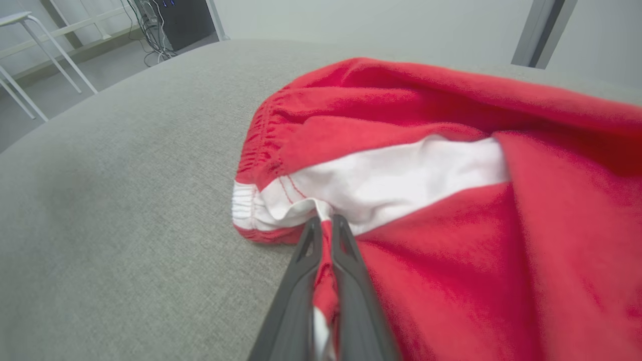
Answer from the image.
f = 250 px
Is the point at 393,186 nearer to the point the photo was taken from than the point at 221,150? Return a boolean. true
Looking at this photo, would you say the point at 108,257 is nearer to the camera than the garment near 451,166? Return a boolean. false
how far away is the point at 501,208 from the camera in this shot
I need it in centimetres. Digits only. 9.3
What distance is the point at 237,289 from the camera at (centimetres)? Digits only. 12.2
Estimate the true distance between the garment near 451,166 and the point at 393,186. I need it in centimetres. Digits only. 2.5
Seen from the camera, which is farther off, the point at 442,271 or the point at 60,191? point at 60,191
